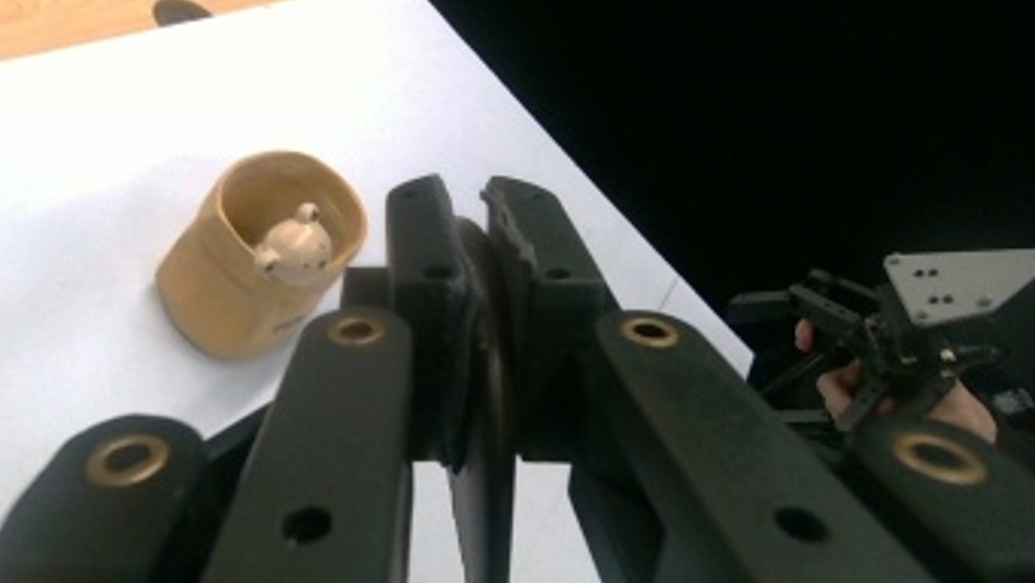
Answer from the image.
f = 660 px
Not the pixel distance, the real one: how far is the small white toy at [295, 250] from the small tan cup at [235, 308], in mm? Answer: 55 mm
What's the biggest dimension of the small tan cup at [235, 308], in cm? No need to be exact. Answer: 10 cm
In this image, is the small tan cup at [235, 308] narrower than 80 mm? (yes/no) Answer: yes
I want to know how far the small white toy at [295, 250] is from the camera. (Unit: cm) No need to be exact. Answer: 26 cm
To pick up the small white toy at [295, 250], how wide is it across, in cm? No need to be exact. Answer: 3 cm
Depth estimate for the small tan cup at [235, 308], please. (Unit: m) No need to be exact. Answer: 0.30 m
